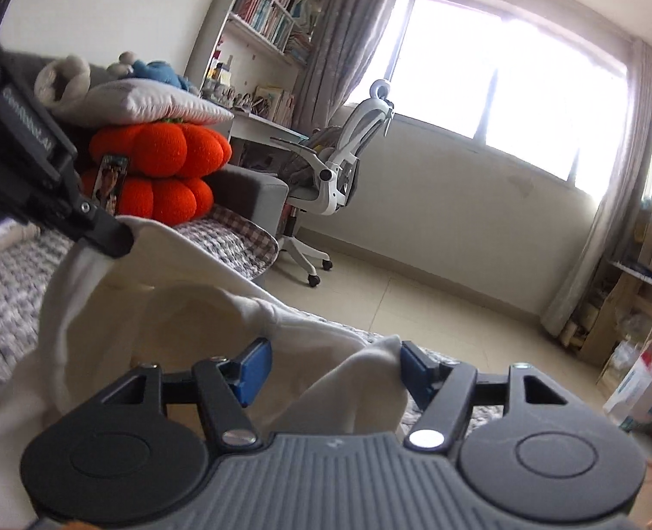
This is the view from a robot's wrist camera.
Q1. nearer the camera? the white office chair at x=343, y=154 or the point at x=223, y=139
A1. the point at x=223, y=139

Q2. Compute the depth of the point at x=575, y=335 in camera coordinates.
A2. about 1.66 meters

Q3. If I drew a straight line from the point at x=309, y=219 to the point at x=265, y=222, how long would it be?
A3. about 1.52 meters

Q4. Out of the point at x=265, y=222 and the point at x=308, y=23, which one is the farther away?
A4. the point at x=308, y=23

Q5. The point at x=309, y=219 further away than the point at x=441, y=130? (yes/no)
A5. yes

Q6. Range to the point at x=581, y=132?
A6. about 1.65 meters

